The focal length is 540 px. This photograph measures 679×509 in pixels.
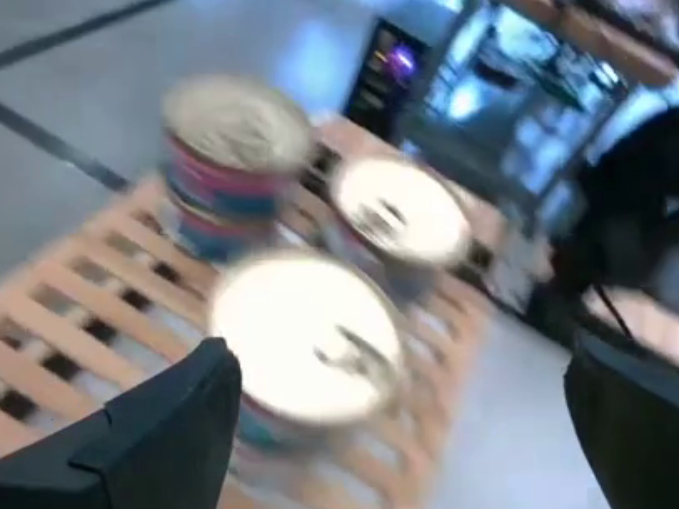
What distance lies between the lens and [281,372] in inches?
8.33

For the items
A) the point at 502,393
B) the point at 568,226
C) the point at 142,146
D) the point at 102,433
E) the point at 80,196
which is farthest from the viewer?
the point at 142,146

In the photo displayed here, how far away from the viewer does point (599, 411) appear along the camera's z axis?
0.09 meters

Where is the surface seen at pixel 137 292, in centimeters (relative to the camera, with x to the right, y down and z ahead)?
(-11.7, 2.3, 31.5)

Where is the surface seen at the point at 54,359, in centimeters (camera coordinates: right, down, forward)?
(-14.3, 5.3, 27.1)

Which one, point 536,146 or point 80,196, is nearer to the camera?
point 80,196

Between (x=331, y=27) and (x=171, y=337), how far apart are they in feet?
8.83

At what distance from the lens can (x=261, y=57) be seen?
7.685 feet

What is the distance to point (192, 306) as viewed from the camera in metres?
0.31

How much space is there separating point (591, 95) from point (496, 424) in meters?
2.51

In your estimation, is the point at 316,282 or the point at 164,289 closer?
the point at 316,282

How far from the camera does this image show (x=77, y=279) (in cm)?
29.7

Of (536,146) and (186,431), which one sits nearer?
(186,431)

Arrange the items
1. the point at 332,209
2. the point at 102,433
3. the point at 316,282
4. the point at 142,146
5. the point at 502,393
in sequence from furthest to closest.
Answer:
the point at 142,146 > the point at 502,393 > the point at 332,209 > the point at 316,282 > the point at 102,433

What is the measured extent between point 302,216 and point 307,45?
7.663 ft

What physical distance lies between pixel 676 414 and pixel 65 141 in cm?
185.4

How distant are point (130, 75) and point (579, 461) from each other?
1949 mm

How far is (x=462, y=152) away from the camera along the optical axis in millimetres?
2214

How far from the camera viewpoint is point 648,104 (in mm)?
1815

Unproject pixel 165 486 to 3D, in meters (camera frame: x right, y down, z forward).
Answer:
(-0.024, 0.032, 0.072)

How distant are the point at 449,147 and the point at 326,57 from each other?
2.483 feet

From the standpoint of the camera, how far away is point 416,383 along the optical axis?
330 millimetres

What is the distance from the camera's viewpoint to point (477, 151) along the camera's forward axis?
2260 mm
